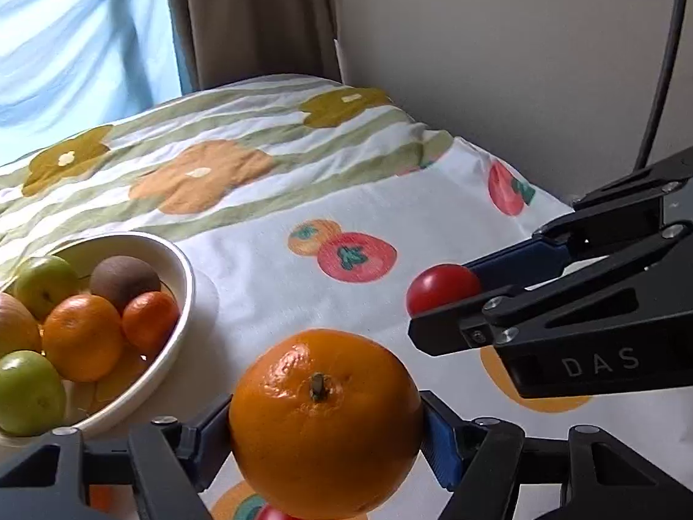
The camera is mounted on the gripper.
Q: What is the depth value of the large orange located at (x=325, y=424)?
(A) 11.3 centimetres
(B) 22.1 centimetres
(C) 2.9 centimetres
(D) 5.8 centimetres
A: A
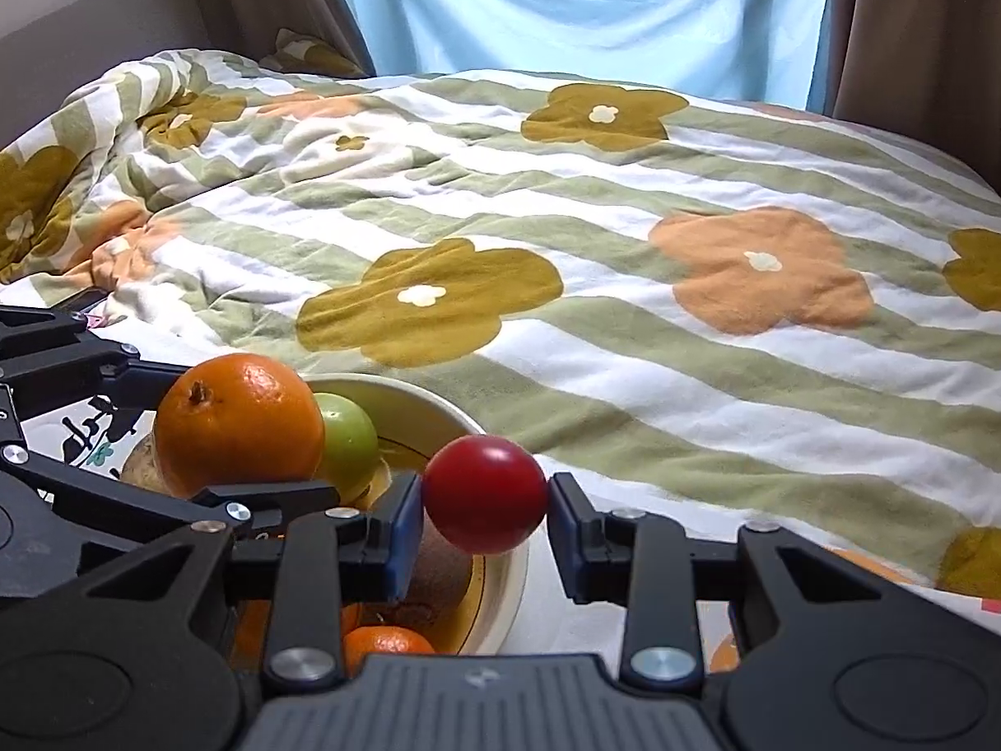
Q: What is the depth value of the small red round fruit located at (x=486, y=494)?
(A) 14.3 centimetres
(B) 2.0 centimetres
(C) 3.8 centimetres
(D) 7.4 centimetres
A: A
